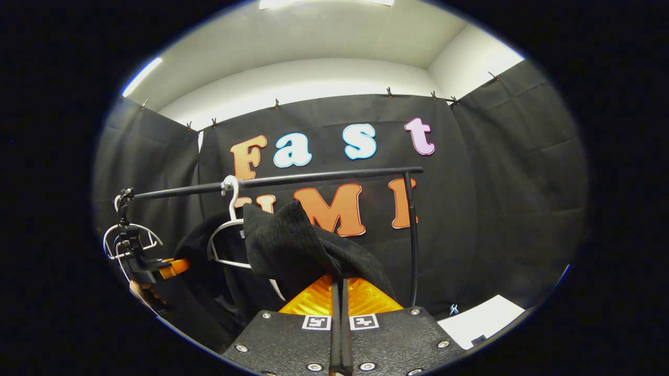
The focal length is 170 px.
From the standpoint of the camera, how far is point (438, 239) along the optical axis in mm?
906

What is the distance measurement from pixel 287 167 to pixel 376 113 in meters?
0.78

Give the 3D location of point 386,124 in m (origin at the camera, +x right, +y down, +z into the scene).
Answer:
(0.352, -0.536, 1.046)

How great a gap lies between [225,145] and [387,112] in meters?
1.25

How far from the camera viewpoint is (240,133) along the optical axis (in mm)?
1024

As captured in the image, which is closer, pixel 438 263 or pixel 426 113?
pixel 438 263

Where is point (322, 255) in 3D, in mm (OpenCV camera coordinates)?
(-10, 52, 112)

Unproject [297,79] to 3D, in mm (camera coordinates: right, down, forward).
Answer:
(-358, -1184, 1175)

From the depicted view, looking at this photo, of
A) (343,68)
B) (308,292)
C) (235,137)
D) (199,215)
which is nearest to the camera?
(308,292)

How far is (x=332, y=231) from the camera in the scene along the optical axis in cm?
92.9

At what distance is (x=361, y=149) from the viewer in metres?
1.01

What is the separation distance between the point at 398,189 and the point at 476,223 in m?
0.74

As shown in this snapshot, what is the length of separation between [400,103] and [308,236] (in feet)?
4.63

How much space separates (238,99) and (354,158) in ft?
4.24

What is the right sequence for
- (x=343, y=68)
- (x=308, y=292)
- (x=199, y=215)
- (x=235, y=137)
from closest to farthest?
1. (x=308, y=292)
2. (x=199, y=215)
3. (x=235, y=137)
4. (x=343, y=68)

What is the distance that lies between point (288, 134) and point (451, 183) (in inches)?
46.75

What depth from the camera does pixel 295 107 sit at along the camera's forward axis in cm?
107.4

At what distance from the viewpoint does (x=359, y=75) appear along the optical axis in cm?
123.3

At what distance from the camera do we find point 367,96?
110.8 centimetres

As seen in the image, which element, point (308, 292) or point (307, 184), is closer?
point (308, 292)

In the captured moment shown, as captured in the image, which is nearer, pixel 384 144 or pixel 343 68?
pixel 384 144

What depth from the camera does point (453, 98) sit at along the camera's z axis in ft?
3.56

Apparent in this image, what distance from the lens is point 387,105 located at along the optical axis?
109.3 centimetres
